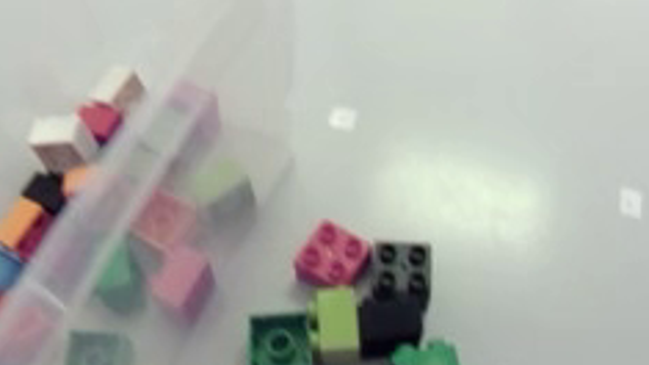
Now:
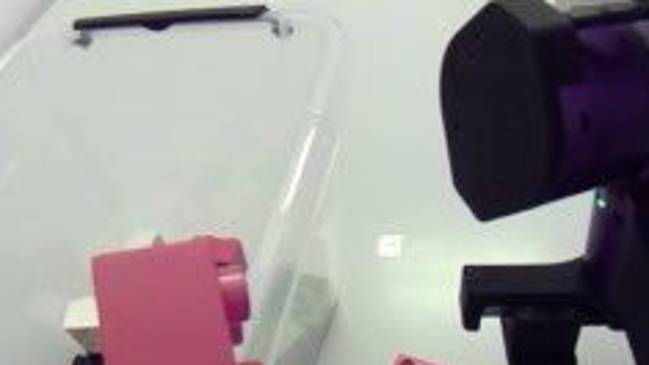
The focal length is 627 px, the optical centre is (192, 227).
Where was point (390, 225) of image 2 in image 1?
[349, 103]
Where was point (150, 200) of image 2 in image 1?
[131, 40]
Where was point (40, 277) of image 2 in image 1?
[14, 93]
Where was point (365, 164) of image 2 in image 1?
[348, 44]
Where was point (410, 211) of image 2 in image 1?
[379, 94]
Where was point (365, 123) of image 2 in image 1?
[358, 6]
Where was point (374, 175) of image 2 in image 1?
[353, 55]
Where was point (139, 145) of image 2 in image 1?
out of view
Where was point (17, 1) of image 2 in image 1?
out of view
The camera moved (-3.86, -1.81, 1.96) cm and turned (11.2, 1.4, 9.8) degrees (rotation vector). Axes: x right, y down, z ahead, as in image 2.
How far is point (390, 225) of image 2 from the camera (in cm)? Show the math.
Match in image 1: (349, 103)
Lens distortion: too large to triangulate
Depth by eye ~ 39.5 cm
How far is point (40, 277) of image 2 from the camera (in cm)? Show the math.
Match in image 1: (14, 93)
Lens distortion: too large to triangulate
Depth by eye ~ 35.7 cm
